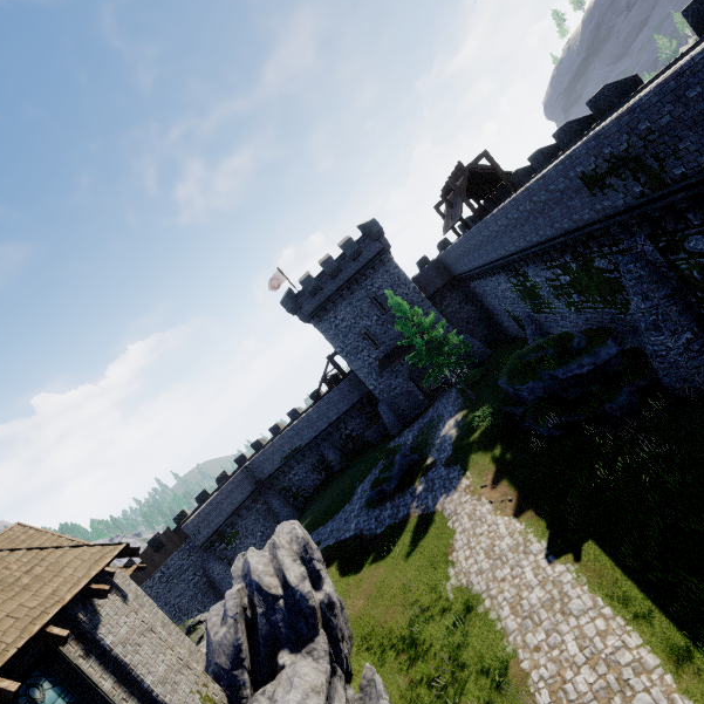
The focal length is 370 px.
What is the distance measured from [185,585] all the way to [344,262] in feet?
111

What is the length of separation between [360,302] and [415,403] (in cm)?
1118

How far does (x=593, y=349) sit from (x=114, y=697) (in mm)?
20609

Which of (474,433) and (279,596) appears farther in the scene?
(474,433)

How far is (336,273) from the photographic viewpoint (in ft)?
115

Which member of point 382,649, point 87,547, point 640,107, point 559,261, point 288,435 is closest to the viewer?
point 640,107

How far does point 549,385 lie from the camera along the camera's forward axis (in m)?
18.8

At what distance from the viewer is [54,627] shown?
8.86 meters

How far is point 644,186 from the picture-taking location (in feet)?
35.4

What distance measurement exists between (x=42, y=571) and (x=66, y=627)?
63.0 inches

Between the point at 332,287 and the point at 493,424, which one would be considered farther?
the point at 332,287

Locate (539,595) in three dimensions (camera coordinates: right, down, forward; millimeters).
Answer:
(6061, 7846, 11987)

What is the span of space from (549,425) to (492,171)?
16.7m

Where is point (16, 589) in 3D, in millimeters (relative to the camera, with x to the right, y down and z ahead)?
(-8157, 5799, 9362)

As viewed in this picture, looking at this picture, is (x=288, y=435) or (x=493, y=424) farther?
(x=288, y=435)

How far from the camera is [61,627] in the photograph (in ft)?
30.9

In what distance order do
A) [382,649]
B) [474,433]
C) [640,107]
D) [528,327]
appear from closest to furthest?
[640,107] < [382,649] < [474,433] < [528,327]

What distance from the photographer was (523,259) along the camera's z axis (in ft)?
72.6

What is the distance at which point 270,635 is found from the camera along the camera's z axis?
12651 mm

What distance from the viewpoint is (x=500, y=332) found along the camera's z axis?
126 feet

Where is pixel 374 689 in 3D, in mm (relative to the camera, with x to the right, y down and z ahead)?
(749, 10991, 12262)

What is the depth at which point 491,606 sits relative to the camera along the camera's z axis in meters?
12.9

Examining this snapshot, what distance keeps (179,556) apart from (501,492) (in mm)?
32574
